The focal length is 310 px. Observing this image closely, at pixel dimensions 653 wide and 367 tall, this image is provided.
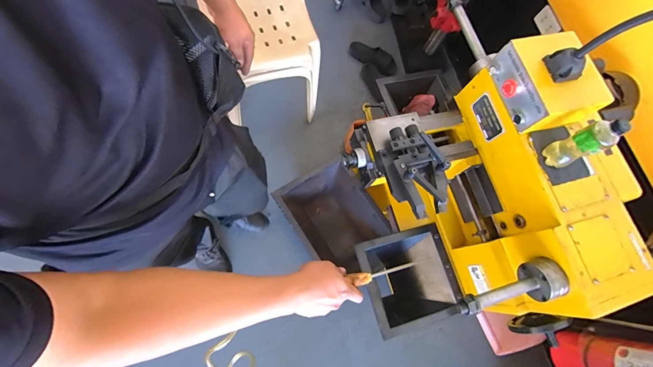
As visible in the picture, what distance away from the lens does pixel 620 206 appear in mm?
718

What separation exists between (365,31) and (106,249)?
1578mm

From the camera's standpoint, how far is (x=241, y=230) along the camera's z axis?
125.4cm

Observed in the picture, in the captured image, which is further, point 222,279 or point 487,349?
point 487,349

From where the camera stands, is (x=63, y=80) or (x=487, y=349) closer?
(x=63, y=80)

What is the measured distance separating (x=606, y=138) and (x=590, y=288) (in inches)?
12.46

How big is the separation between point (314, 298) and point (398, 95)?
0.998 meters

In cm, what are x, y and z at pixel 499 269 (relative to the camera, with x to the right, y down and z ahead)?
(45.7, 22.6, 81.6)

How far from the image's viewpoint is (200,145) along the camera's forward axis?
1.381 ft

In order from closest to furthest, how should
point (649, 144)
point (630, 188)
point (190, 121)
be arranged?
1. point (190, 121)
2. point (630, 188)
3. point (649, 144)

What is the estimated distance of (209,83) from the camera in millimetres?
435

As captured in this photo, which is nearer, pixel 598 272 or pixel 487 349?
pixel 598 272

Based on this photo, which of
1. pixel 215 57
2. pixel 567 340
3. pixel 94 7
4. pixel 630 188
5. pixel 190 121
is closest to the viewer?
pixel 94 7

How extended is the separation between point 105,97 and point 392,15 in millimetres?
1685

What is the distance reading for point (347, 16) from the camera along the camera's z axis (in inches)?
65.85

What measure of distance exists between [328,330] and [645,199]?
45.64 inches

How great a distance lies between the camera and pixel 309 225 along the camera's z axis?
4.326 feet

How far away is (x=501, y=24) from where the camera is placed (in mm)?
1290

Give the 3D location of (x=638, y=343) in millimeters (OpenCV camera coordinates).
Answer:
(903, 465, 898)

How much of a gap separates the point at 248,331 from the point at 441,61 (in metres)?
1.606

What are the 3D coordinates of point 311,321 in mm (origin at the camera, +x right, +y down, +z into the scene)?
(-61, 568, 1270)

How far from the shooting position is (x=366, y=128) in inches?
31.20

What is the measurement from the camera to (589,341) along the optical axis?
1.024 meters
